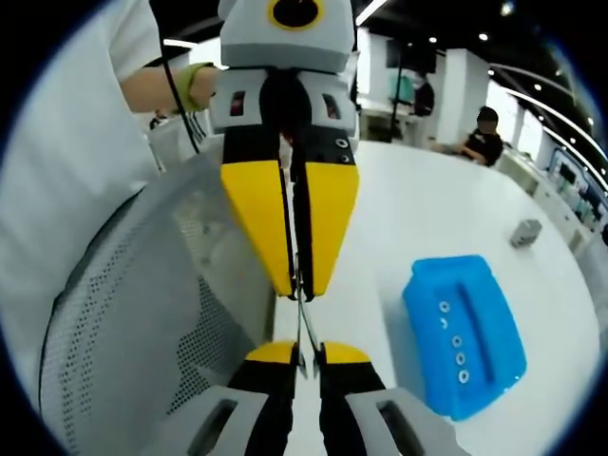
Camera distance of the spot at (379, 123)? The spot at (379, 123) sits about 208.4 centimeters away.
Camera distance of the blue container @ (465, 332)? The blue container @ (465, 332) sits about 16.8 centimeters away.
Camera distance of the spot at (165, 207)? The spot at (165, 207) sits about 15.1 centimeters away.
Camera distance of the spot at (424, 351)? The spot at (424, 351) sits about 15.3 centimeters away.
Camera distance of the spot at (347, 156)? The spot at (347, 156) sits about 7.9 centimeters away.
